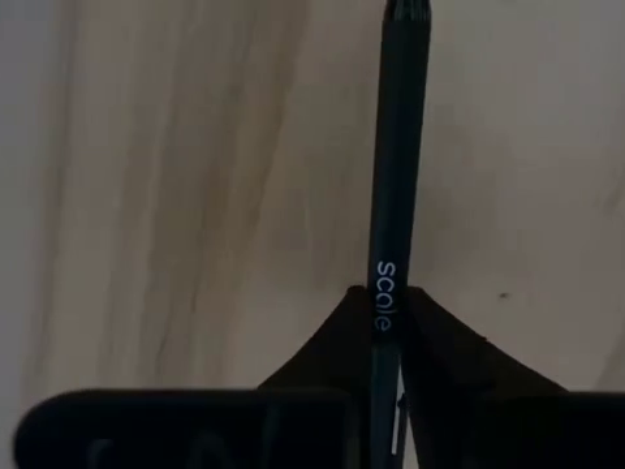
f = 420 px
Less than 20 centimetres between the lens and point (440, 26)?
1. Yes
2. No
1. Yes
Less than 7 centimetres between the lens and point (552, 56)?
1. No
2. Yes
1. No
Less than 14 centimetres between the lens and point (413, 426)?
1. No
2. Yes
2. Yes
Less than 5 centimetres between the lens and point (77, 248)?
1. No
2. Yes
1. No
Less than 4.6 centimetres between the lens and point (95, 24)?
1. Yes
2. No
2. No
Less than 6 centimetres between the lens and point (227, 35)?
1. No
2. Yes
1. No
